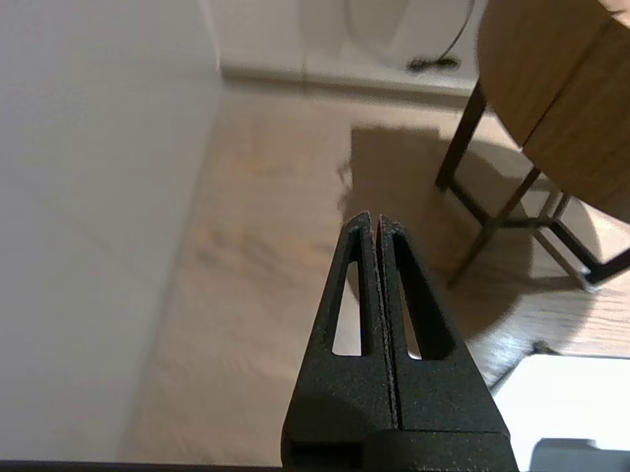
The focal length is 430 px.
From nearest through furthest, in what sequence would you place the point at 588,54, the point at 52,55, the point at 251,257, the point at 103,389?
the point at 588,54 < the point at 52,55 < the point at 103,389 < the point at 251,257

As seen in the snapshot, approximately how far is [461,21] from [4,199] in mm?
866

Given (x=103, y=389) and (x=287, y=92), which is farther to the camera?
(x=287, y=92)

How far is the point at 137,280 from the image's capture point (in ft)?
2.482

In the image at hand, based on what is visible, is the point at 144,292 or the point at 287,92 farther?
the point at 287,92

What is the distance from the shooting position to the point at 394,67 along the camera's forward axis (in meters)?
1.013

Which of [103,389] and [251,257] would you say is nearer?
[103,389]

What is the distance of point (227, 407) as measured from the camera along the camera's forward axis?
2.491ft

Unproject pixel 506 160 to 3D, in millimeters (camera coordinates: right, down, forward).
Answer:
(463, -184, 1008)

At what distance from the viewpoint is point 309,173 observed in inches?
37.49

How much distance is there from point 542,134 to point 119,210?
59.4 centimetres

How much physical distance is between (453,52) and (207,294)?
0.759 metres

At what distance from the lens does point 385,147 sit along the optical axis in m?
0.982

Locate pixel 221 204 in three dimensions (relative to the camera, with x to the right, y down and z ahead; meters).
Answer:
(-0.198, -0.068, 0.922)

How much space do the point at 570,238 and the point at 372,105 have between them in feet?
1.771

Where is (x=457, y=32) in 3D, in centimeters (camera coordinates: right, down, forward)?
(30.8, -44.3, 91.1)

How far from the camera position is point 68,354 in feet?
1.926

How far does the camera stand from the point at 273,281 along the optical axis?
848mm

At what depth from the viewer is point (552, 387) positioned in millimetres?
490

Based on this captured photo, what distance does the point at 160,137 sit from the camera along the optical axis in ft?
2.599

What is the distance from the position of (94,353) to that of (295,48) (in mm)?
755

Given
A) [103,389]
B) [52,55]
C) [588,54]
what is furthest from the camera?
[103,389]

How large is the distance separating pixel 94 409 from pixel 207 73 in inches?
27.84
